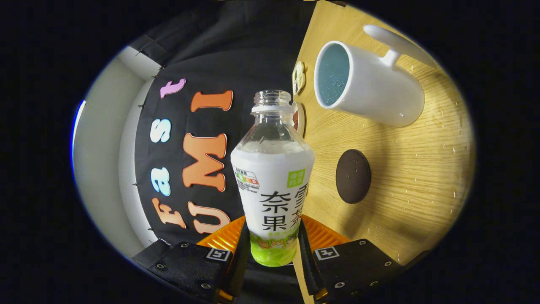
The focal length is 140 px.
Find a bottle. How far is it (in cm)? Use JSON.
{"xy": [272, 155], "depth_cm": 7.7}
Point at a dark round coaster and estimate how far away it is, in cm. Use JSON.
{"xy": [353, 171], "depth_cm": 20.9}
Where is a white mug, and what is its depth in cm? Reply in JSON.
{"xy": [377, 85], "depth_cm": 6.2}
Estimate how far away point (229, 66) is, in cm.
76.7
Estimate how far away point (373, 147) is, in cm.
16.3
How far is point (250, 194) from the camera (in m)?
0.088
